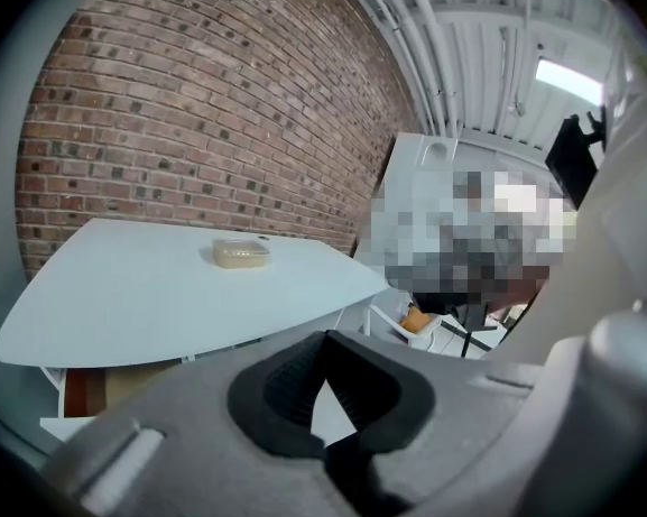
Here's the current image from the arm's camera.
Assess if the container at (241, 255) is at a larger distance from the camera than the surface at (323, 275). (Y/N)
N

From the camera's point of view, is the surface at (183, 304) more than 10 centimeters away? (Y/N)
Y

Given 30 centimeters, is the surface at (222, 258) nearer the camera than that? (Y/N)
N

